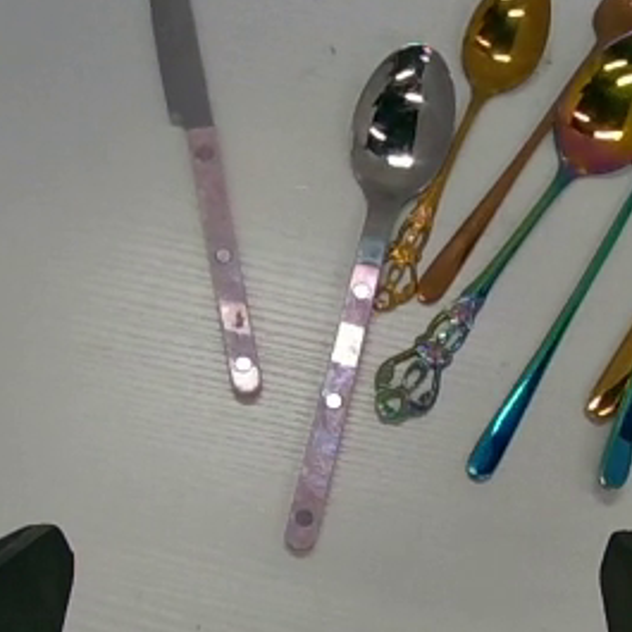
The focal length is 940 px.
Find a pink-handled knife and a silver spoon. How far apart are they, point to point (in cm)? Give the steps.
Pink-handled knife: at (175, 32), depth ≈ 39.4 cm
Silver spoon: at (404, 118), depth ≈ 36.9 cm
Offset across the image ≈ 10.7 cm
Depth offset = 39.4 - 36.9 = 2.5 cm
Straight-line distance = sqrt(offset across the image^2 + depth offset^2) = sqrt(10.7^2 + 2.5^2) = 11.0 cm
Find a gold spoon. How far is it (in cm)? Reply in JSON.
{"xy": [509, 22], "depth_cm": 38.9}
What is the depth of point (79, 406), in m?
0.35
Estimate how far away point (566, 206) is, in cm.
39.4
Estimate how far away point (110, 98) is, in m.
0.39
